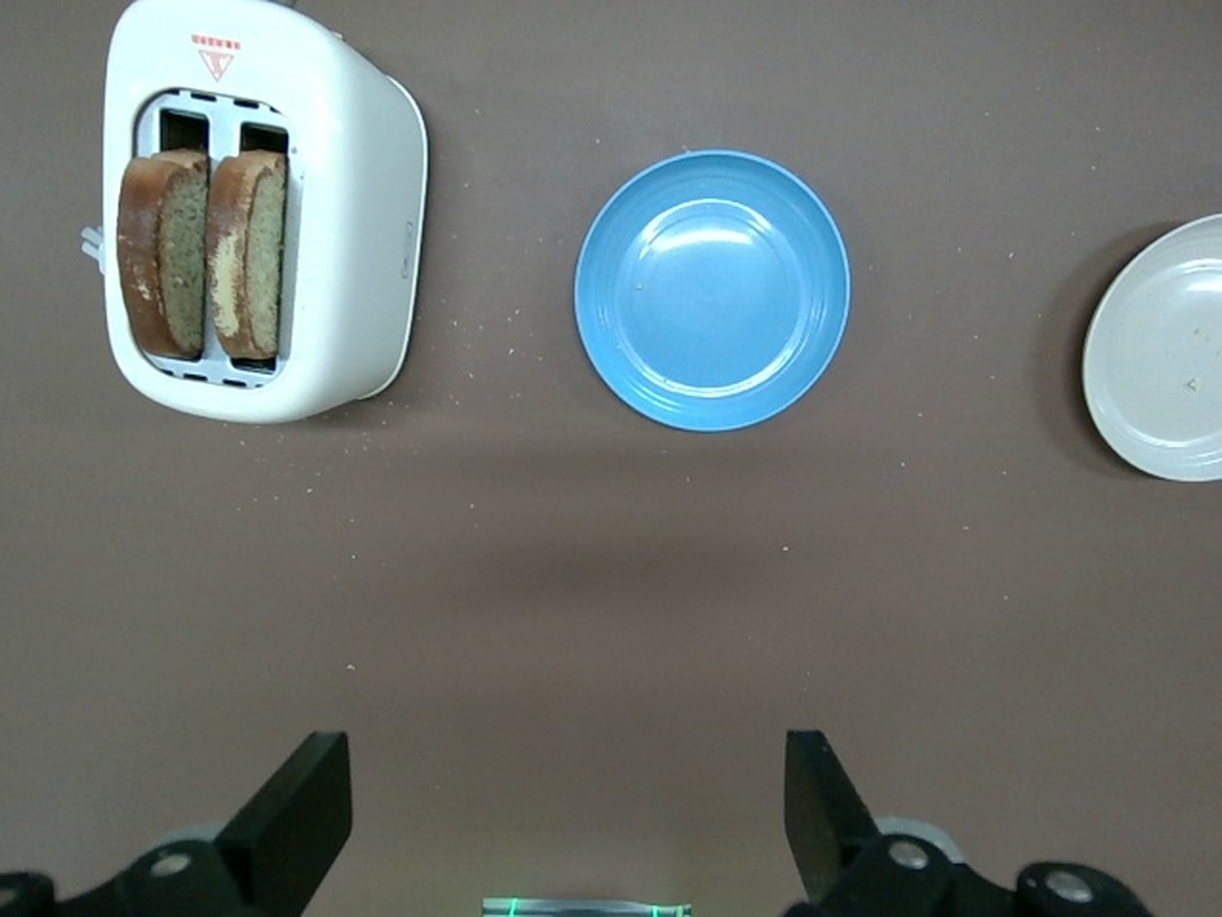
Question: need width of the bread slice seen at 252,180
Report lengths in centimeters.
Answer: About 3.7 centimeters

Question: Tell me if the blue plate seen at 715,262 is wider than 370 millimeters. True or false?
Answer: False

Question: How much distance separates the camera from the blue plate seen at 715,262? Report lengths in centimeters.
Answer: About 54.4 centimeters

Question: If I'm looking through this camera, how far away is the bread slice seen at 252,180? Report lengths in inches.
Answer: About 13.9 inches

